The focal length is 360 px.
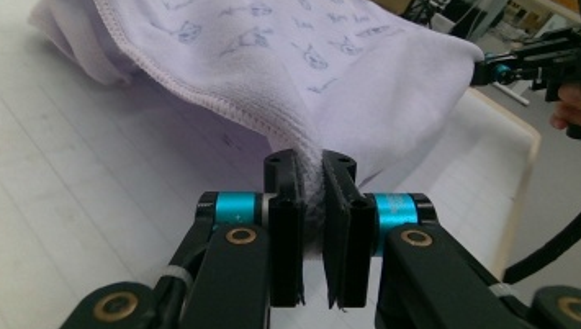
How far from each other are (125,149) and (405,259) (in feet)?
0.505

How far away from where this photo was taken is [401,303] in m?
0.068

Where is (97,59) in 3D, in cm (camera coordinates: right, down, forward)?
(-10.8, -5.9, 19.1)

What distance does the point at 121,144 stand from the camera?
17.7 centimetres

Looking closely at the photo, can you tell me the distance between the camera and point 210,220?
81mm

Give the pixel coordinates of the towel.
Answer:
(285, 58)

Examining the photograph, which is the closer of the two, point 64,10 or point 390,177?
point 64,10

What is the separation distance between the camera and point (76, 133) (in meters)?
0.171

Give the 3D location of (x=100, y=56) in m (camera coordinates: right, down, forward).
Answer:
(-0.106, -0.060, 0.191)

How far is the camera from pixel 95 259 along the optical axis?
132 millimetres

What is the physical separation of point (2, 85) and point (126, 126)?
0.064 metres

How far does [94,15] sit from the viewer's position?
0.598ft

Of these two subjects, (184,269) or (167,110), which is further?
(167,110)

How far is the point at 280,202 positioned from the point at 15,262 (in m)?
0.107

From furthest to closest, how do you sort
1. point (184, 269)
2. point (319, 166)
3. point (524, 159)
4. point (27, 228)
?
point (524, 159) > point (27, 228) > point (319, 166) > point (184, 269)

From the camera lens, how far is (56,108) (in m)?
0.176

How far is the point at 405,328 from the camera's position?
69 mm

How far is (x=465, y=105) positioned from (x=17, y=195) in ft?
1.461
